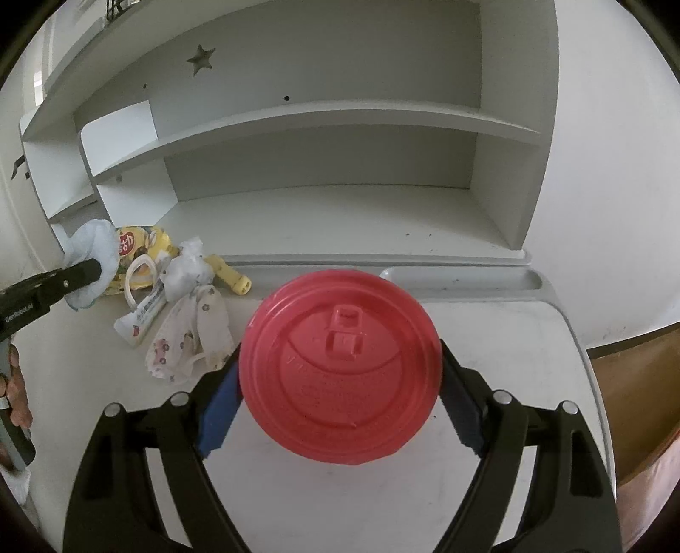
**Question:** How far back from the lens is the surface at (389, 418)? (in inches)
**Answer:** Estimated at 3.6 in.

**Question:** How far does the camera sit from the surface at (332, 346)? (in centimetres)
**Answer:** Approximately 10.1 cm.

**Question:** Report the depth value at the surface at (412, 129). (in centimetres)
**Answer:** Maybe 29.8 cm.

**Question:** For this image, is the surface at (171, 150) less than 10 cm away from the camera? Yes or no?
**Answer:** no

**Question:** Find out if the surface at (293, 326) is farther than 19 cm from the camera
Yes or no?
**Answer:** no

